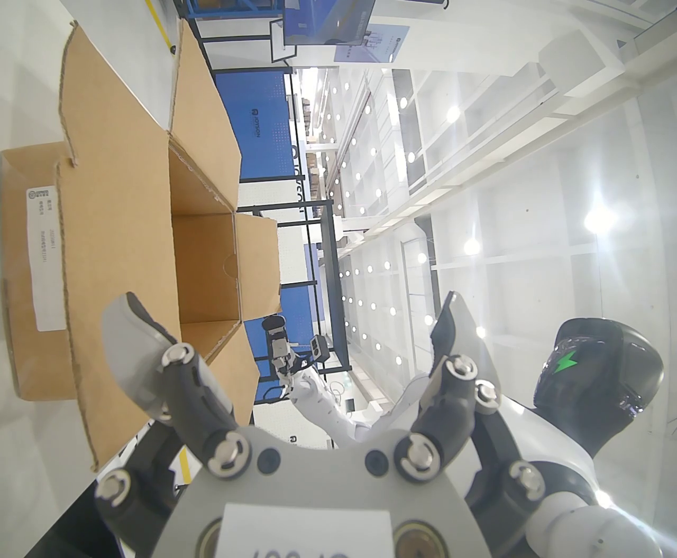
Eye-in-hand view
At what distance from the camera does the spot at 447,263 appear? 460 cm
How do the spot at 382,303 and the spot at 92,198 compare, which is closer to the camera? The spot at 92,198
What distance separates the spot at 264,262 from the camera? 59 cm
How far off is the spot at 260,208 from whoever took this picture? 114 cm
What's the distance from my viewpoint to the spot at 474,192? 416 cm
Guess how far the spot at 589,177 is from the lens. 284 cm
How far apart, point to point, are the spot at 264,262 and the spot at 92,198? 46 cm
